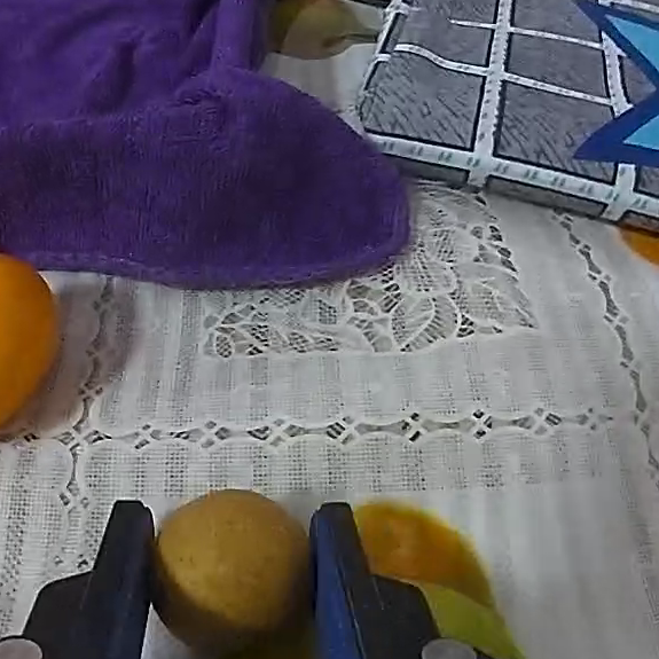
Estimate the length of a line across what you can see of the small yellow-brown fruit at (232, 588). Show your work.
Actual span ≈ 2.6 cm
Endpoints: (232, 489), (232, 649)
Apparent span = 649 − 489 = 160 px
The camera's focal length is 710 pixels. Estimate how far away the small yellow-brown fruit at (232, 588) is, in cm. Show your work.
Depth = focal length × actual span ÷ apparent span = 710 × 2.6 ÷ 160 = 11.5 cm
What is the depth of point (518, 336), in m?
0.152
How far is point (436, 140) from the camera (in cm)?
17.4
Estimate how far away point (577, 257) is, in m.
0.166
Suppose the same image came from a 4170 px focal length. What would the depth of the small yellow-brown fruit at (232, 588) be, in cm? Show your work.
Depth = focal length × actual span ÷ apparent span = 4170 × 2.6 ÷ 160 = 67.8 cm
